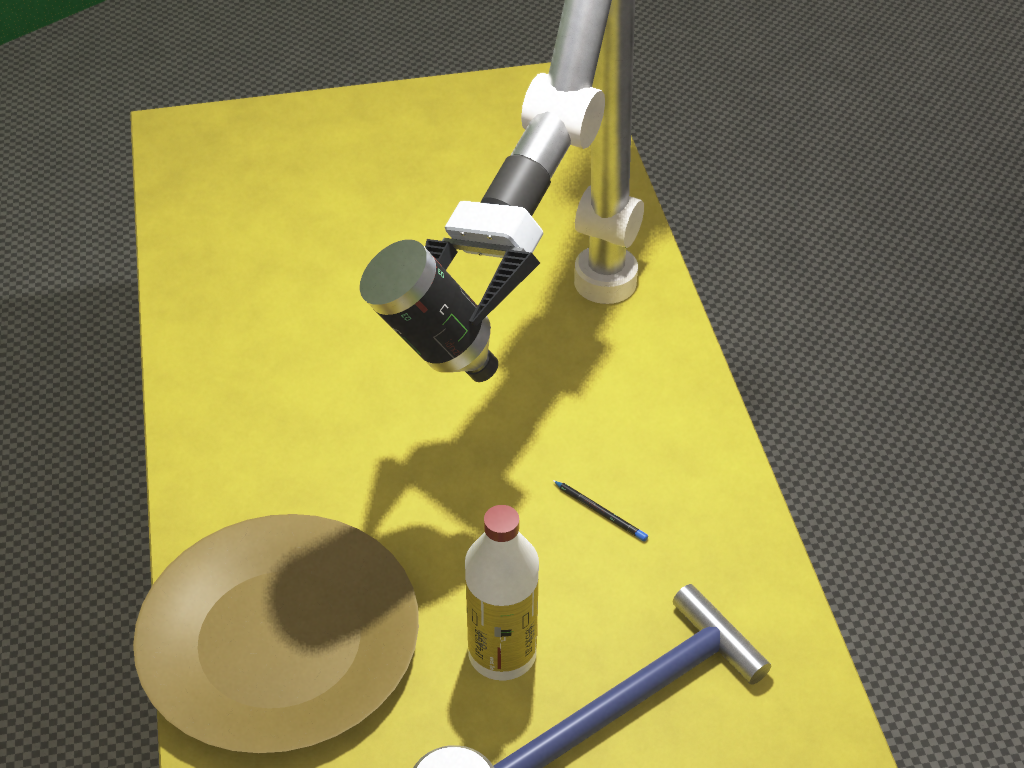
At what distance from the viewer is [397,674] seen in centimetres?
135.7

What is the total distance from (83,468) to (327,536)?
128.0 centimetres

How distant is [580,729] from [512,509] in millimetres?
217

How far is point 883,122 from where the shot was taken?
3.31 meters

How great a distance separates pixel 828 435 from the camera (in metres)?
2.67

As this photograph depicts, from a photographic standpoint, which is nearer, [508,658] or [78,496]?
[508,658]

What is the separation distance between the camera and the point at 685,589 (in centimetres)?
141.7

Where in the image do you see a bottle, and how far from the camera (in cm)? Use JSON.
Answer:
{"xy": [502, 597], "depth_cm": 128.1}

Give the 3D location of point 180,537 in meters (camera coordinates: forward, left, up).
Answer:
(1.492, 0.334, -0.155)

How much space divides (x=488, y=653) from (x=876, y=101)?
92.88 inches

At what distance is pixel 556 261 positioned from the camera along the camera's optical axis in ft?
5.83

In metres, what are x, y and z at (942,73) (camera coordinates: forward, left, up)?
(3.438, -1.001, 0.722)

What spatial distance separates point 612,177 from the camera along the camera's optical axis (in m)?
1.60

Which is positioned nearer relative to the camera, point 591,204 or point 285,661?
point 285,661

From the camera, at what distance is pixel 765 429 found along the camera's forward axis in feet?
8.79

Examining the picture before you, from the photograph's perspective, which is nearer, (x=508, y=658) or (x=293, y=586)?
(x=508, y=658)

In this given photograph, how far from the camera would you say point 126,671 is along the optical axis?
2.33 m

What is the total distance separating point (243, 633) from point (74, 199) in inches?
76.47
